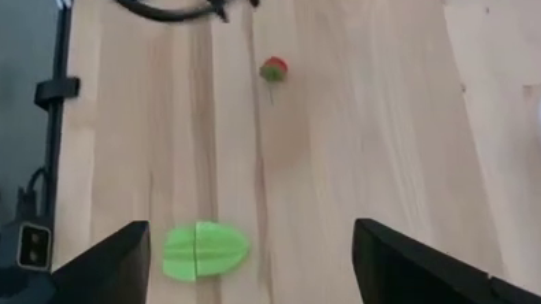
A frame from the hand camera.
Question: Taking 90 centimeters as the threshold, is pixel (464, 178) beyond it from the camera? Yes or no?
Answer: No

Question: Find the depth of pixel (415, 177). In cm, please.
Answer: That's 41.4 centimeters.

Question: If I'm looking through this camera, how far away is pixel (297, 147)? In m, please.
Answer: Maybe 0.439 meters.

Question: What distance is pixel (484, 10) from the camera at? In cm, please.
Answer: Depth: 45.6 centimeters.

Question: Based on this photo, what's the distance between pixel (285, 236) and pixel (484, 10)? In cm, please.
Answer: About 28.6 centimeters, straight-line.

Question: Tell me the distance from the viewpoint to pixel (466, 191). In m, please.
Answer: The camera is 0.404 meters from pixel (466, 191).

